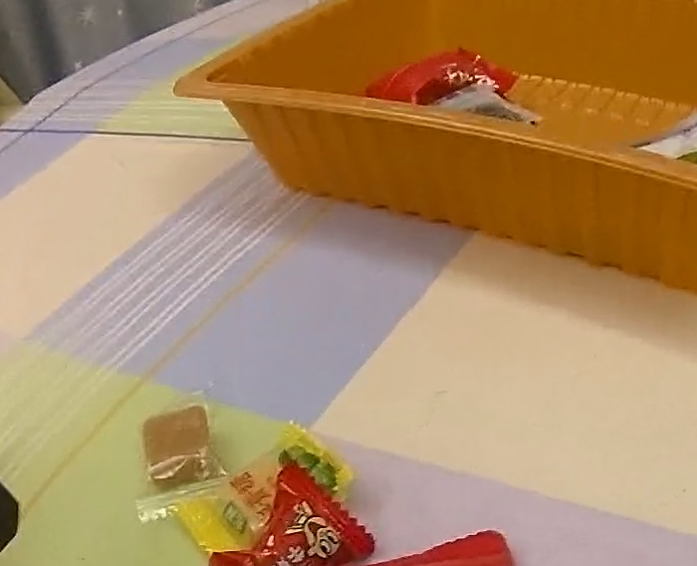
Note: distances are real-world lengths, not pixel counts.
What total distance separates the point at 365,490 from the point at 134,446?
8.2 centimetres

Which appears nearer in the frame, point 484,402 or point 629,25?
point 484,402

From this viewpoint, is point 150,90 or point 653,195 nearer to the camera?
point 653,195

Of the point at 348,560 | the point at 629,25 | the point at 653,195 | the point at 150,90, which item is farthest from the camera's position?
the point at 150,90

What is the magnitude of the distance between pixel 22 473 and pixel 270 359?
96 mm

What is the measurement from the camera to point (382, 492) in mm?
202

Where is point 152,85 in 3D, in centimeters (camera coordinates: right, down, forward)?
(-15.1, -15.2, 53.9)

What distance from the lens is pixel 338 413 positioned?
231mm

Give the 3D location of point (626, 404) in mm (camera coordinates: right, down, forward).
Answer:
(85, 36, 214)

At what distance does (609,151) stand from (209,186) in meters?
0.220

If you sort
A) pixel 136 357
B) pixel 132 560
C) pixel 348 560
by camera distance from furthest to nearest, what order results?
pixel 136 357 → pixel 132 560 → pixel 348 560

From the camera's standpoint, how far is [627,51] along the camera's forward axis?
384 mm

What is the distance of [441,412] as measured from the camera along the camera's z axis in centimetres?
22.4

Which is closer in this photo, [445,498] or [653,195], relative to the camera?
[445,498]

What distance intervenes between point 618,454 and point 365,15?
0.975ft

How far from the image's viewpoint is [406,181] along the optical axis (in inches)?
11.81

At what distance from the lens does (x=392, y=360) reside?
0.247m

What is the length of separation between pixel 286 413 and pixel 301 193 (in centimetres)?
14.5

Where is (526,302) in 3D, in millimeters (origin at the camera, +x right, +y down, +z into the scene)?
(63, 6, 261)

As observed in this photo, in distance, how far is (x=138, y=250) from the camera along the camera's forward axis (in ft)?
1.114

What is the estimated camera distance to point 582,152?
0.221 meters

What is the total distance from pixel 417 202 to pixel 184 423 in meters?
0.137

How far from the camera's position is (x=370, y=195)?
32.2 centimetres
